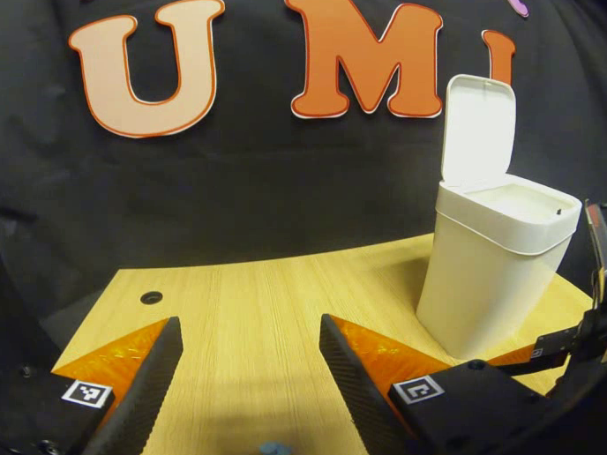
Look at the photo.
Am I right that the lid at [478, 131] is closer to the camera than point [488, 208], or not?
No.

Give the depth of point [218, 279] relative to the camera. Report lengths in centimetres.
It's roughly 56.5 centimetres from the lens.

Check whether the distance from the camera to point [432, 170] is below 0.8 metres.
Yes.

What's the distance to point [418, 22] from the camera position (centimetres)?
41.9 centimetres from the camera.

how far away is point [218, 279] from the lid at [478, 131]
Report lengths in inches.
Looks like 23.4 inches.

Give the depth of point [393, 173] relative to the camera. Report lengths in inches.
Estimated at 23.8 inches.

